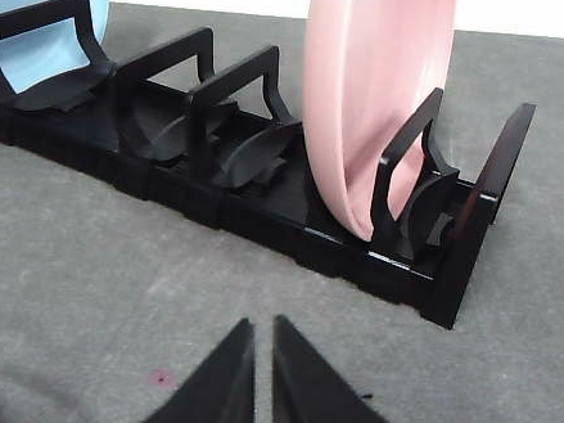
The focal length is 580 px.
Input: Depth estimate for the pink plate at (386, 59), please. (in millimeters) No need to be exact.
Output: 358 millimeters
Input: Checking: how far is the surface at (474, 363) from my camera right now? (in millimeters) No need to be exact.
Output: 279 millimeters
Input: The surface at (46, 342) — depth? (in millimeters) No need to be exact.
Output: 261 millimeters
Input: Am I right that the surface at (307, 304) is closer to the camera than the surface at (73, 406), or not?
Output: no
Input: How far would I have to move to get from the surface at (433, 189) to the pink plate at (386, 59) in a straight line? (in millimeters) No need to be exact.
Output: 85 millimeters
